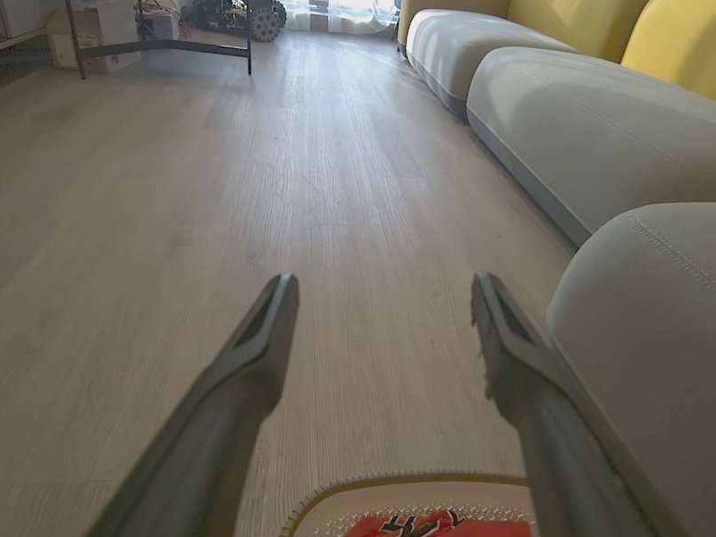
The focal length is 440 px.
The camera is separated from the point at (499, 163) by 1.49 meters.
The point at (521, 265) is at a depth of 1.00 meters.
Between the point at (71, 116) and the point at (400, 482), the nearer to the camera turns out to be the point at (400, 482).
